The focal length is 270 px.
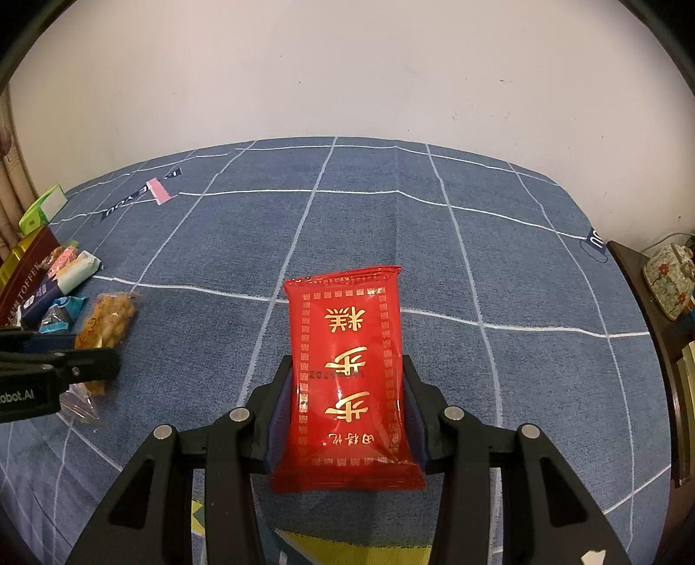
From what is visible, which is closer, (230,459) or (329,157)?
(230,459)

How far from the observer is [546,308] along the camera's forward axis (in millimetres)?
147

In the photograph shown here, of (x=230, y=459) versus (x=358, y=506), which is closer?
(x=230, y=459)

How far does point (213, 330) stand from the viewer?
0.461ft

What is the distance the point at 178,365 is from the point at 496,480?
17.5cm

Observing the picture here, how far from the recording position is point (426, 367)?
0.13 meters

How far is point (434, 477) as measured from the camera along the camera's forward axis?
0.302 ft

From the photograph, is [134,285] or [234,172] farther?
[234,172]

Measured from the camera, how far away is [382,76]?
10.25 inches

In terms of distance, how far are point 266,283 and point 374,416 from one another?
0.11 meters

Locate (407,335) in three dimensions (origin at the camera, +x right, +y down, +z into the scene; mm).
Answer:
(32, 21, 139)

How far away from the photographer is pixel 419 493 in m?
0.09

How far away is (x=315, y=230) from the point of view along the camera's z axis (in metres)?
0.20

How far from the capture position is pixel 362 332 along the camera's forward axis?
114mm

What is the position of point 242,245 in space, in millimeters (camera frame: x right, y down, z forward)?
(-78, -37, 187)

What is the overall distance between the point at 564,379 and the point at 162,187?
44.6cm

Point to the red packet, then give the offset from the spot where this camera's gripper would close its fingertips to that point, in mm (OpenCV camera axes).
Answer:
(348, 374), offset (0, -5, -25)

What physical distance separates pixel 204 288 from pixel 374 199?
0.15m
